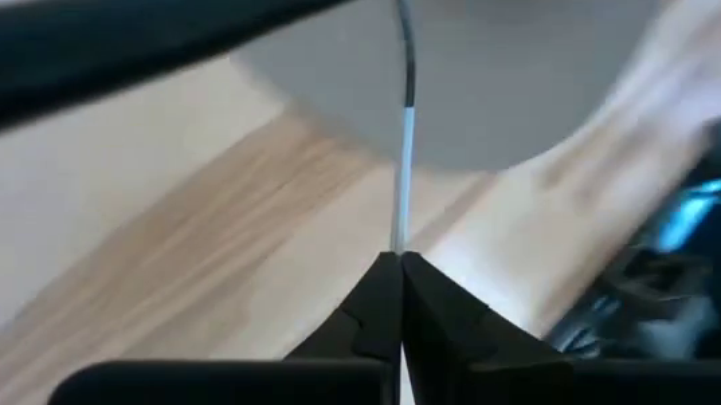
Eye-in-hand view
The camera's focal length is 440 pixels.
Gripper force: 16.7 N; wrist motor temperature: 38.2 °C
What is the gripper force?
The gripper force is 16.7 N.
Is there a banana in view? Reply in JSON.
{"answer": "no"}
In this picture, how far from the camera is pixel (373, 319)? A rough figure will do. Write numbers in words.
Seven centimetres
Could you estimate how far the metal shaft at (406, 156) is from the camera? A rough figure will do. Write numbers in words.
Twenty-three centimetres
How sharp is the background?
Quite blurry
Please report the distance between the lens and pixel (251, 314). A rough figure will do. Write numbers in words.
Nineteen centimetres
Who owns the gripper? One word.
Unknown
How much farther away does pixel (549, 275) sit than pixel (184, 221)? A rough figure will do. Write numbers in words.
Sixteen centimetres
